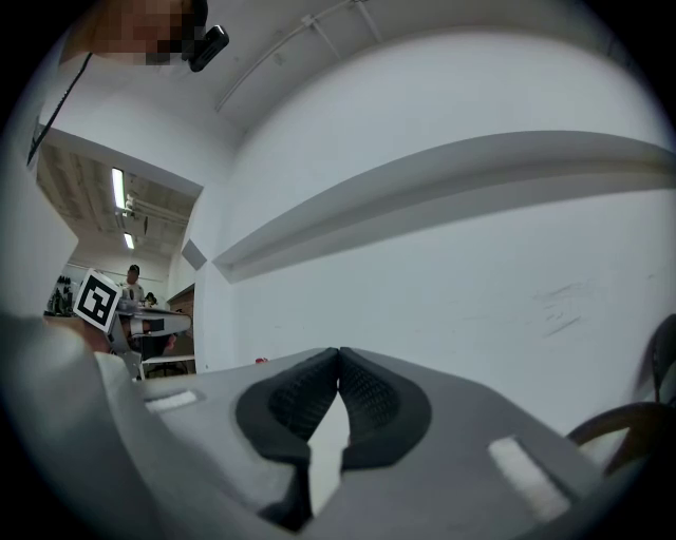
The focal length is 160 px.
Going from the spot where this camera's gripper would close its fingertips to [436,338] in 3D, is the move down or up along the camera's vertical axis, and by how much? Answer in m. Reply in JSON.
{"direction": "down", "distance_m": 0.147}

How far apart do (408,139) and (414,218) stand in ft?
0.81

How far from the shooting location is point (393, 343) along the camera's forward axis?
45.6 centimetres

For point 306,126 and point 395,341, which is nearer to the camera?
point 395,341

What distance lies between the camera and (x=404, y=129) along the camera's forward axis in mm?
376

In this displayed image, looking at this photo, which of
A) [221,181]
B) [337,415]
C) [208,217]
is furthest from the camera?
[221,181]

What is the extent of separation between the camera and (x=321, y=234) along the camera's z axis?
68.8cm

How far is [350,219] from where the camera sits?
624 mm

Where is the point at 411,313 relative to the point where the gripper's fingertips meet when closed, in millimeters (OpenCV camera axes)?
(224, 84, 342)

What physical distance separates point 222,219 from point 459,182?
4.614 ft

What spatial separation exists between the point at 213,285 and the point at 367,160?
3.979 feet

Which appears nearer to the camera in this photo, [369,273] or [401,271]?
[401,271]

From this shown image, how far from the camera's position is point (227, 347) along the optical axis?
0.93 m

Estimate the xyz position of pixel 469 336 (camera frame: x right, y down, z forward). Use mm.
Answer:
(360, 190, 350)

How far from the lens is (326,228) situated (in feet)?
2.23

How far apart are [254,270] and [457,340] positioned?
1.05 metres

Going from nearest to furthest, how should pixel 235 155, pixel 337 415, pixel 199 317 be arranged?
pixel 337 415 < pixel 199 317 < pixel 235 155

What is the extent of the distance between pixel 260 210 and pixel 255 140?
1019mm

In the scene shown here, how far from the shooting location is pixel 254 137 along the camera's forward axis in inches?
45.46

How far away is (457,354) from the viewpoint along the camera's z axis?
355mm

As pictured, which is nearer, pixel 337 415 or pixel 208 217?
pixel 337 415

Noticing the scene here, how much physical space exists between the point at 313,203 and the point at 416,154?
1.205 ft

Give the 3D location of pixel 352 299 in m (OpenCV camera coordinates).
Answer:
(0.046, 0.108, 0.558)

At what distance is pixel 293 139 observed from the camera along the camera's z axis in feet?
2.29

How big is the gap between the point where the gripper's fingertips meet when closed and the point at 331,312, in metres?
0.50

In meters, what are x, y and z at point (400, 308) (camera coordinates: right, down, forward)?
(0.190, 0.124, 0.467)

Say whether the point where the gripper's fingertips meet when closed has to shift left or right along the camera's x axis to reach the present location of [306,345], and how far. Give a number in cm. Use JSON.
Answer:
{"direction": "left", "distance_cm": 12.8}
